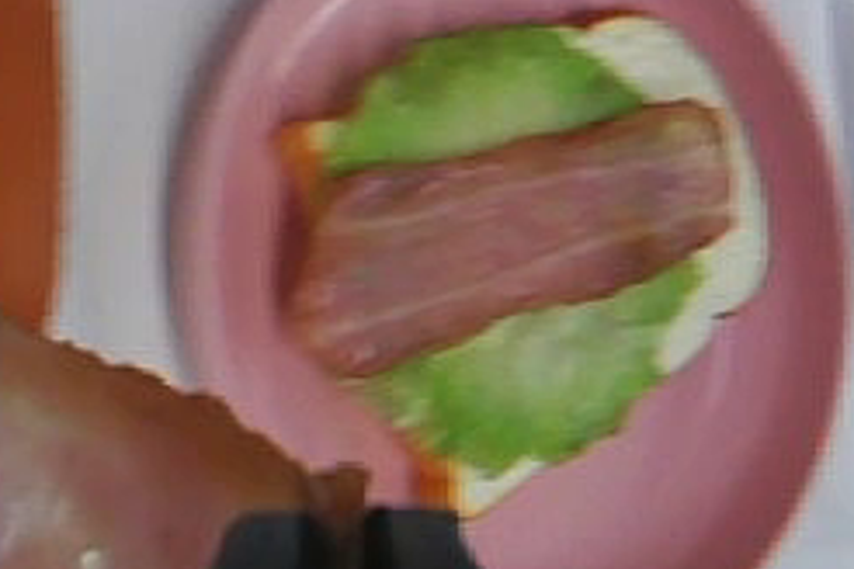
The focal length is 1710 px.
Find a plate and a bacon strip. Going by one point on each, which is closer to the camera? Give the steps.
Plate: pixel (609, 556), depth ≈ 46.3 cm
Bacon strip: pixel (425, 251), depth ≈ 41.8 cm
Compare the depths: 41.8 < 46.3
Answer: bacon strip
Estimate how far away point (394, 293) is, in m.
0.414
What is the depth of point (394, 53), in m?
0.452
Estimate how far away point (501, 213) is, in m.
0.429
